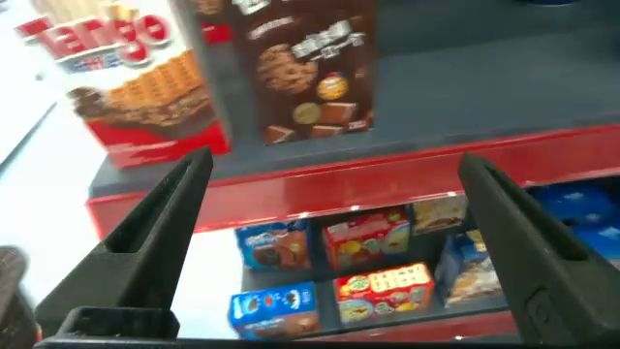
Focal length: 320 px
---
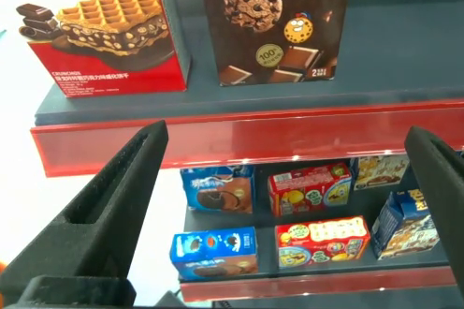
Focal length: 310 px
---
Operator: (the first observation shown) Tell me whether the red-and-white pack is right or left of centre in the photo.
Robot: left
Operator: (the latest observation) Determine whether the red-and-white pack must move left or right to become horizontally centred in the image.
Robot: left
